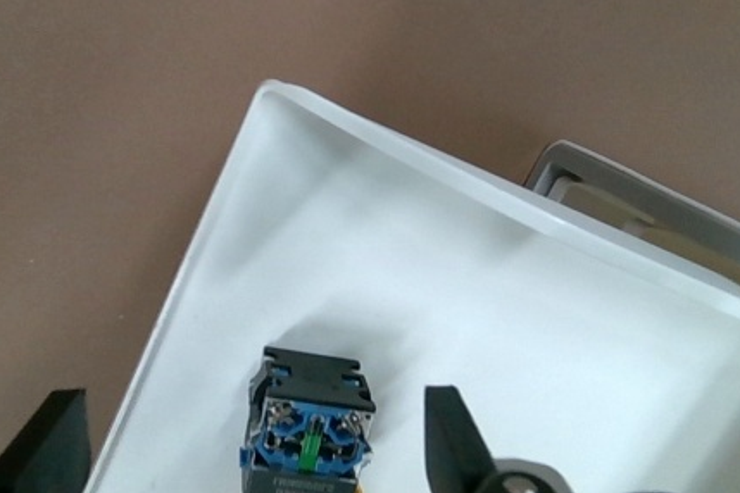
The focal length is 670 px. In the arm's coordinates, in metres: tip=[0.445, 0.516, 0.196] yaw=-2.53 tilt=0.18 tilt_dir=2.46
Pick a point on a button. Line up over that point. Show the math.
Button: pixel (306, 436)
Spot straight below the gripper: (255, 308)
Gap right in the image ≈ 0.013 m
Gap up in the image ≈ -0.028 m
Image right, in the arm's axes = (cos(yaw), sin(yaw)) = (cos(-2.53), sin(-2.53)) = (-0.819, -0.574)
Image up, in the arm's axes = (-sin(yaw), cos(yaw)) = (0.574, -0.819)
Move = gap right × image right + gap up × image up = 0.013 × (-0.819, -0.574) + (-0.028) × (0.574, -0.819) = (-0.027, 0.015) m
New position = tip + move = (0.445, 0.516) + (-0.027, 0.015) = (0.418, 0.531) m
Distance to move = √((-0.027)² + 0.015²) = 0.031 m
Lined up before the move (within 0.02 m)? 0.031 ≥ 0.02, so no
